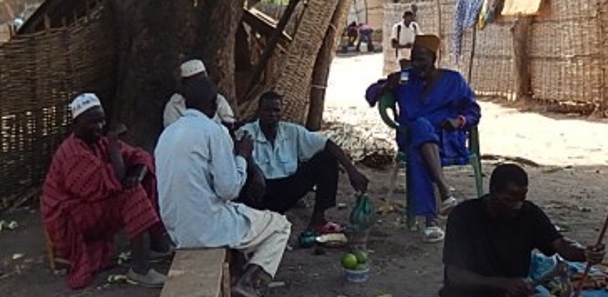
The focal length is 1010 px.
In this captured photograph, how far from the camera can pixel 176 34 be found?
7.76 m

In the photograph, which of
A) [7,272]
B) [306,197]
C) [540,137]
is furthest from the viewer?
[540,137]

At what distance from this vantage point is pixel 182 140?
5.44 m

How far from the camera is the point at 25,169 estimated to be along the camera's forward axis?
27.3ft

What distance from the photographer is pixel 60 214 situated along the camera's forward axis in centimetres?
640

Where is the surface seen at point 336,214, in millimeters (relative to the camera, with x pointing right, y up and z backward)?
(246, -499, -7609)

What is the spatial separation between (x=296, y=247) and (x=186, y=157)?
1.67 metres

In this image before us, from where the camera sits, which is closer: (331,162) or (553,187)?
(331,162)

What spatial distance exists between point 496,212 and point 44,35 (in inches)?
190

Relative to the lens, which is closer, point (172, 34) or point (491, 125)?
point (172, 34)

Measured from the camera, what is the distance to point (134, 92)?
796 centimetres

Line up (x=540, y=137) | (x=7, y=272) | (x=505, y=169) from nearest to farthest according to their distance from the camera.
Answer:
1. (x=505, y=169)
2. (x=7, y=272)
3. (x=540, y=137)

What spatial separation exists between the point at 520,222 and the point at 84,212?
2.86 m

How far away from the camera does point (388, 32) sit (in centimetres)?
2111

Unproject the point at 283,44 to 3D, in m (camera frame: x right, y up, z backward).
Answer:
(-0.21, 1.03, -9.99)

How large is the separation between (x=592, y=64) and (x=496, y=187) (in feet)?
35.0

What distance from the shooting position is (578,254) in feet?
15.3

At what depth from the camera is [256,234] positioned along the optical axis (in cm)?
567

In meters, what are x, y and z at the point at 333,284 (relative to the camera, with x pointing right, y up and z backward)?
(0.17, -0.81, -5.99)

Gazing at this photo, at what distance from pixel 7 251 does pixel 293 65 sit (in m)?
3.64

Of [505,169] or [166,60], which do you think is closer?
[505,169]

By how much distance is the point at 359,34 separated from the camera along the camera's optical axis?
34.0 m

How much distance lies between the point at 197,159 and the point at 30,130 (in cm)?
334
